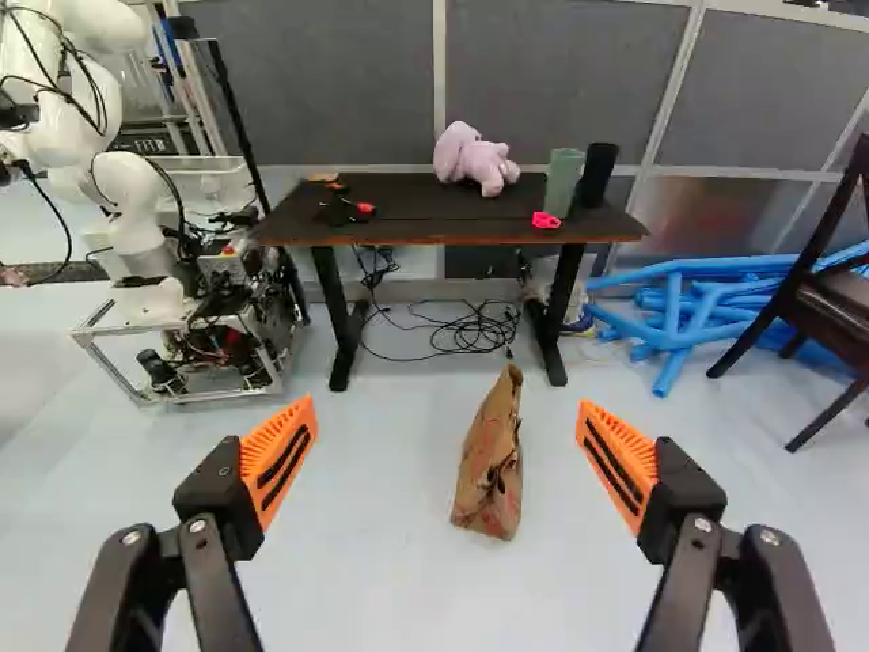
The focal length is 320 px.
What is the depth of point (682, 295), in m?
1.607
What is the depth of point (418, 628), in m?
0.754
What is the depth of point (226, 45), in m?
1.099
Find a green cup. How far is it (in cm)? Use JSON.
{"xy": [564, 181], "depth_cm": 88.3}
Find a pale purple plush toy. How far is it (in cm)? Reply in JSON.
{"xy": [475, 159], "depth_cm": 108.9}
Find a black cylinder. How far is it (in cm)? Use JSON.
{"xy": [595, 174], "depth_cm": 97.5}
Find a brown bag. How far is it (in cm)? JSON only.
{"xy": [490, 462], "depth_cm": 76.4}
